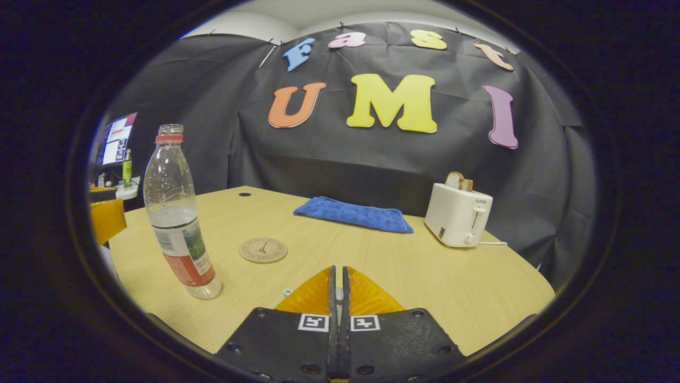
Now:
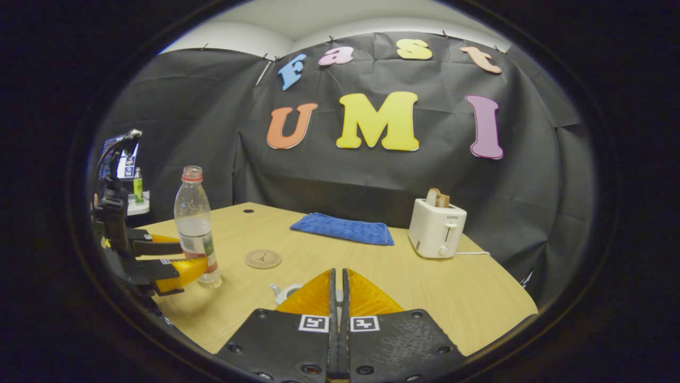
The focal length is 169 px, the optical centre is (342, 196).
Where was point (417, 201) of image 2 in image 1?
[437, 185]
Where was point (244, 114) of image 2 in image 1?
[245, 95]
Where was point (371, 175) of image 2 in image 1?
[385, 156]
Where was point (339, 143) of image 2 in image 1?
[349, 122]
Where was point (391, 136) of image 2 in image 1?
[407, 117]
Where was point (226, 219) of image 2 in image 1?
[219, 204]
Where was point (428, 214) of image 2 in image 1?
[455, 197]
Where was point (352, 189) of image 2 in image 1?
[363, 171]
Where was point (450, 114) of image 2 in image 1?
[468, 100]
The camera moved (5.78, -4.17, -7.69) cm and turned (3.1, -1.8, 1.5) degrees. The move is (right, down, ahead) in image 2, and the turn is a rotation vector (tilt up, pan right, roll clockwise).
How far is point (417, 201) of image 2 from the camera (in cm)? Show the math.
In image 1: (437, 185)
Lens distortion: too large to triangulate
Estimated depth ≈ 55.7 cm
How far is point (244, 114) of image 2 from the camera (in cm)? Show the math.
In image 1: (245, 95)
Lens distortion: too large to triangulate
Estimated depth ≈ 95.0 cm
